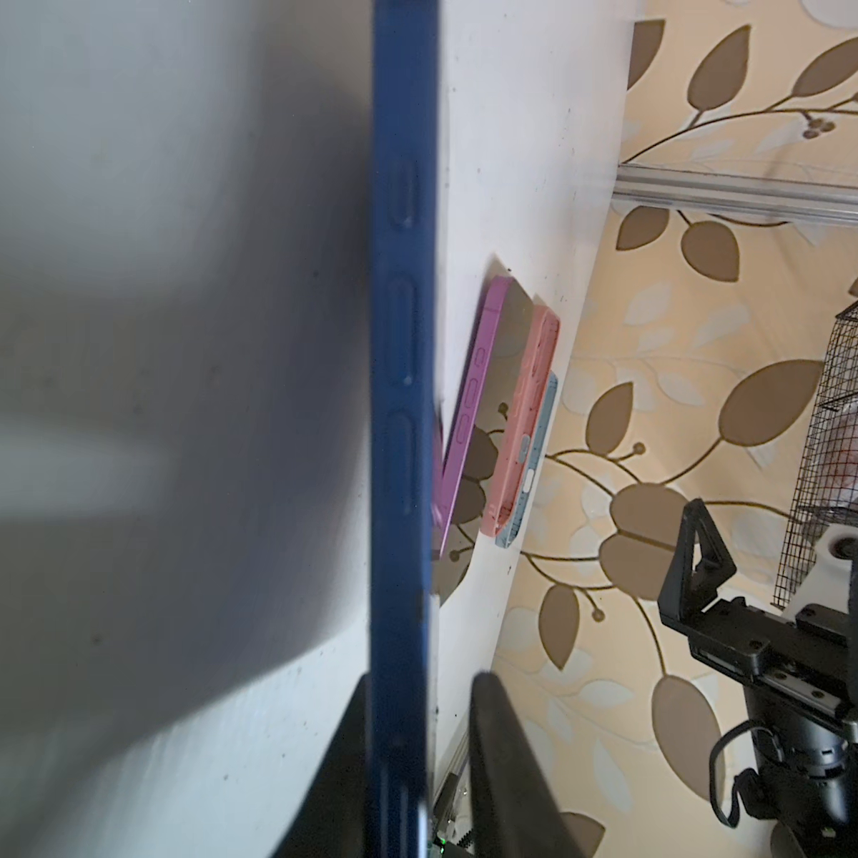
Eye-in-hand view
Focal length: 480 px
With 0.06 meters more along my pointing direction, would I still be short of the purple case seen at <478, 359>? yes
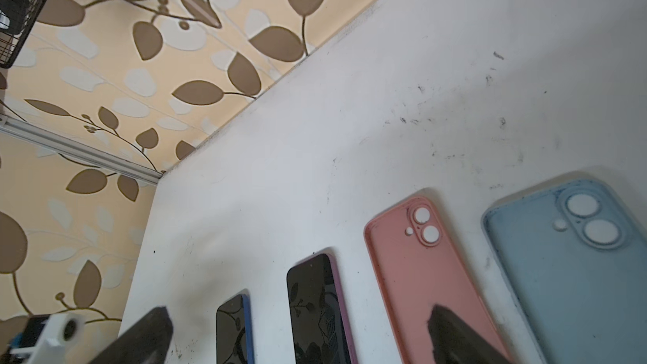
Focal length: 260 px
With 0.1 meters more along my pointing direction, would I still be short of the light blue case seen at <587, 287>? no
